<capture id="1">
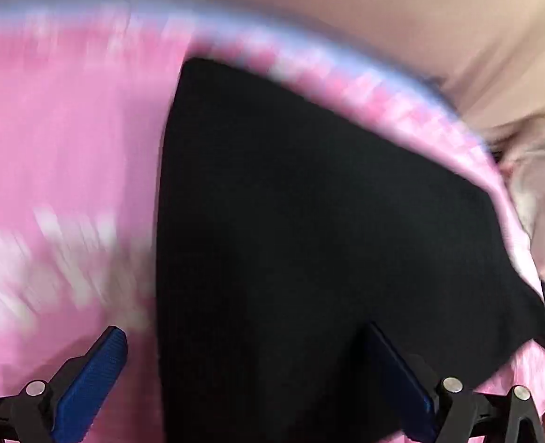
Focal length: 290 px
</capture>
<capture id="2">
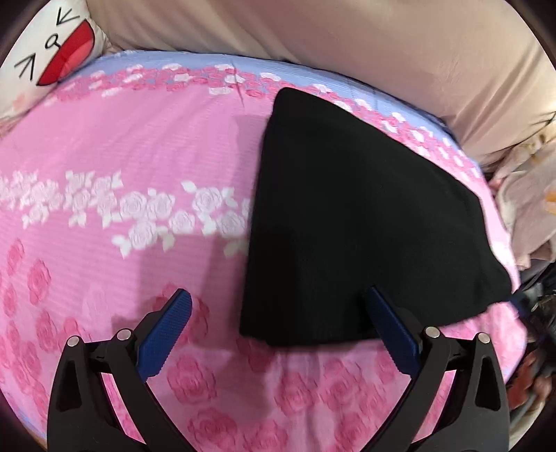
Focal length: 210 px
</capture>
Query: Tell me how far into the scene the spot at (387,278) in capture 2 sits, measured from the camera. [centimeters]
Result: approx. 12.4 centimeters
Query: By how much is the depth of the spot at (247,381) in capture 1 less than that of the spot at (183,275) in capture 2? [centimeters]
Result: 2.7 centimeters
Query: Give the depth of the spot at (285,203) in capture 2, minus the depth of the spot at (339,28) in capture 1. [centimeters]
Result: -22.5 centimeters
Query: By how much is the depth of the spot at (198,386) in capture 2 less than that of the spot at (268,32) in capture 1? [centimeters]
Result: 25.1 centimeters
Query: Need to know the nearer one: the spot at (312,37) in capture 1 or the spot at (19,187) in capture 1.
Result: the spot at (19,187) in capture 1
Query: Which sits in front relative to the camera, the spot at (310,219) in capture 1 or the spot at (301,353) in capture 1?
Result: the spot at (301,353) in capture 1
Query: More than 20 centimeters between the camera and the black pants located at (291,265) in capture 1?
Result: no
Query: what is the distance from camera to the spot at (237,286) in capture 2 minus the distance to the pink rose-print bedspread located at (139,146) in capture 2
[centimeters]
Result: approx. -3.6 centimeters
